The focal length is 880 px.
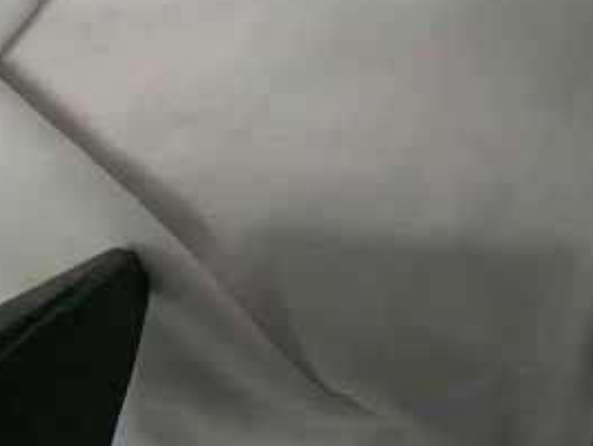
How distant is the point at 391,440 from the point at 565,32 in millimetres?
80

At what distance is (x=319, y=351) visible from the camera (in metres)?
0.156

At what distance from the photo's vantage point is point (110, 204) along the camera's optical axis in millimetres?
155

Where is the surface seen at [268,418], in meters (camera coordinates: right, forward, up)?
(-0.005, 0.164, -0.036)

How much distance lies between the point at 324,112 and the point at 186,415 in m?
0.063

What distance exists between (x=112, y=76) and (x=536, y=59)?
0.072m

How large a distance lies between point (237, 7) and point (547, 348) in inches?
3.02

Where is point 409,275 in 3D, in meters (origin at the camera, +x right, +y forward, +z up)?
(0.019, 0.149, -0.009)

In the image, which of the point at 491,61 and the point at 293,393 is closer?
the point at 491,61

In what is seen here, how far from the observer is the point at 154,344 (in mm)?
165

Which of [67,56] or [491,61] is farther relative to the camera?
[67,56]

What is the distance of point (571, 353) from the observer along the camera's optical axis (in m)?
0.143

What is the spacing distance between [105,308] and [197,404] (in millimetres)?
36

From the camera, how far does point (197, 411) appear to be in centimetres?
16.6

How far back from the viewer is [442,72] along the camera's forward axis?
0.449 ft

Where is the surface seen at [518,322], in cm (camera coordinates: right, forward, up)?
(3.7, 14.4, -1.7)

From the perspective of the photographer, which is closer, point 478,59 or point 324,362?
point 478,59

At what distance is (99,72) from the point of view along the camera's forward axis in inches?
6.10

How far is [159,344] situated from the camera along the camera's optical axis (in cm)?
16.5

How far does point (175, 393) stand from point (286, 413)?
21mm

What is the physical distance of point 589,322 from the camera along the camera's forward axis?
0.465 feet
